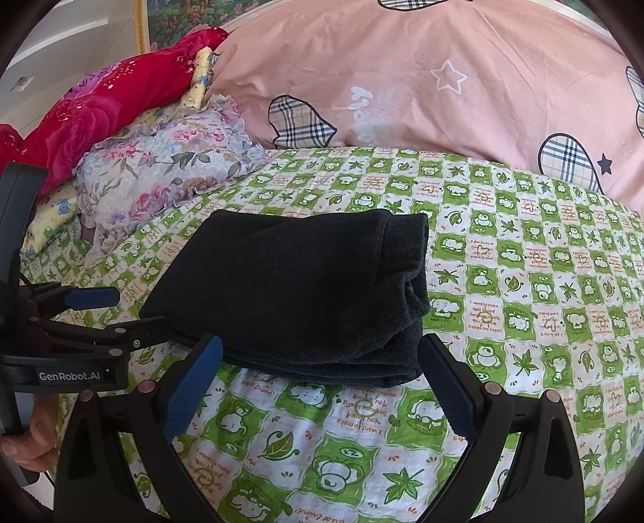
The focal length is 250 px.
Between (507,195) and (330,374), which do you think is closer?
(330,374)

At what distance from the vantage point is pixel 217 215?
25.4 cm

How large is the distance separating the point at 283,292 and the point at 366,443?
117 mm

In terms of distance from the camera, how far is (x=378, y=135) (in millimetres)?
389

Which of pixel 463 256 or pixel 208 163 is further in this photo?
pixel 208 163

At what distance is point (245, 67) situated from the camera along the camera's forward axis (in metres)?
0.40

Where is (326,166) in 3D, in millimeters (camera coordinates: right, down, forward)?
(12, -167, 397)

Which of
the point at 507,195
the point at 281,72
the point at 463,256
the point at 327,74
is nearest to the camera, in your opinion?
the point at 463,256

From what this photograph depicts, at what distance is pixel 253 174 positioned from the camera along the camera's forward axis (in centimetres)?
43.7

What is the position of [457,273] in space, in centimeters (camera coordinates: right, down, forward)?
(14.3, 0.8, 22.7)

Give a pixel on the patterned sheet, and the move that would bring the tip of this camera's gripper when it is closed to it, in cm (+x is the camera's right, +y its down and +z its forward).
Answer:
(523, 302), offset (20.2, 0.0, 5.2)

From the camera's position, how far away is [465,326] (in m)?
0.18

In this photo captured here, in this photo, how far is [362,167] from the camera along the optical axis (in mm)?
371

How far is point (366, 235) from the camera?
0.563 ft

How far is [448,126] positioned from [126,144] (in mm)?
622

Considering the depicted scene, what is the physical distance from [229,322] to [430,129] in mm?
406

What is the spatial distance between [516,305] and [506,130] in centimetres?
30.9

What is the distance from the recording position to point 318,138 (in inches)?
17.49
